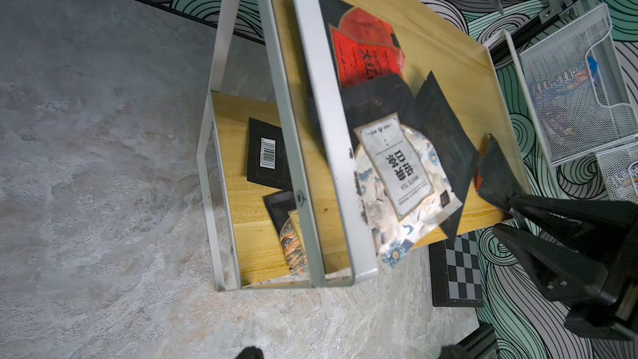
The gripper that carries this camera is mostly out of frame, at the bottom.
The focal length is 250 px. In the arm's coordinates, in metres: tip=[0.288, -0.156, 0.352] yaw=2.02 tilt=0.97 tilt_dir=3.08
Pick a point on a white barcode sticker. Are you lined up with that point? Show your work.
White barcode sticker: at (266, 143)
Where the gripper would land if lowered straight down: (214, 323)
Error right in the image ≈ 0.000 m
Error up in the image ≈ 0.187 m
Image right, in the arm's axes = (cos(yaw), sin(yaw)) = (cos(2.02), sin(2.02)) = (-0.434, 0.901)
Image up, in the arm's axes = (-sin(yaw), cos(yaw)) = (-0.901, -0.434)
Move = error right × image right + error up × image up = 0.000 × (-0.434, 0.901) + 0.187 × (-0.901, -0.434) = (-0.168, -0.081) m
Target = tip + move = (0.288, -0.156) + (-0.168, -0.081) = (0.120, -0.237) m
Distance to move = √((-0.168)² + (-0.081)²) = 0.187 m
Lined up (within 0.02 m)? 0.187 ≥ 0.02, so no
